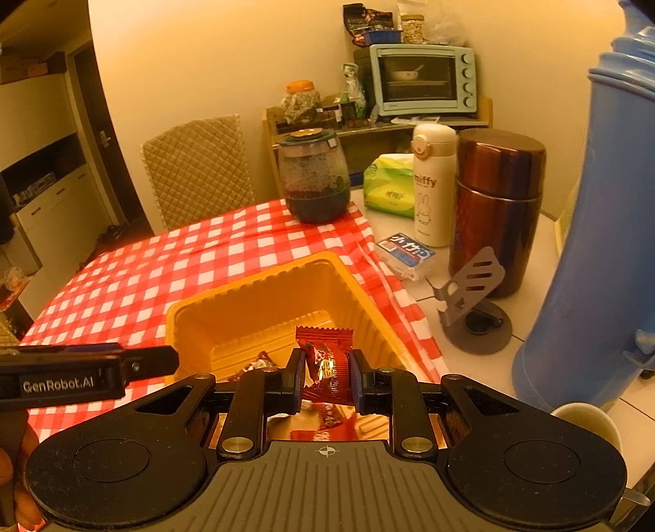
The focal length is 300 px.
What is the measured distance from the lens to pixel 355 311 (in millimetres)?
306

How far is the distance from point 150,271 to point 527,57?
1.250 m

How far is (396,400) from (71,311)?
2.249ft

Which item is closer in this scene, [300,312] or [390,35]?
[300,312]

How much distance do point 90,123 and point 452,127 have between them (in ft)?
10.840

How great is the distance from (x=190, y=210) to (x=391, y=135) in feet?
2.951

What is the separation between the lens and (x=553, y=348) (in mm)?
201

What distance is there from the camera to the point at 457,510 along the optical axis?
0.037 metres

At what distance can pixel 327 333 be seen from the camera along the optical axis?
0.493 feet

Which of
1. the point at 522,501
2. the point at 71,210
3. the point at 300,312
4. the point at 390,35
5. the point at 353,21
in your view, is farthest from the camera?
the point at 71,210

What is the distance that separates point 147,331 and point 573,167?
1.149m

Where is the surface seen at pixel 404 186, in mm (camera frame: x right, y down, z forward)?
(141, -174, 521)

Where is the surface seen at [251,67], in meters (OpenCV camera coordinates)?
(-0.327, -0.943, 1.071)

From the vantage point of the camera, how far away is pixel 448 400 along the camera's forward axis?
0.256 feet

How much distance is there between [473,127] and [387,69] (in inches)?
17.12

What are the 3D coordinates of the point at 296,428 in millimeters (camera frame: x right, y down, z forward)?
(-28, 136, 262)

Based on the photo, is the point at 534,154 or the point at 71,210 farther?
the point at 71,210

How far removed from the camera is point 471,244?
339 millimetres

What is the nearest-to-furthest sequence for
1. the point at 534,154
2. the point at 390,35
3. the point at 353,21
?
the point at 534,154 → the point at 390,35 → the point at 353,21

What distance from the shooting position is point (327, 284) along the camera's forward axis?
0.366 m

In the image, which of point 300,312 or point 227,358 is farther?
point 300,312

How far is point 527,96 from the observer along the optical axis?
2.425ft

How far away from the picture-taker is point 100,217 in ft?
8.131
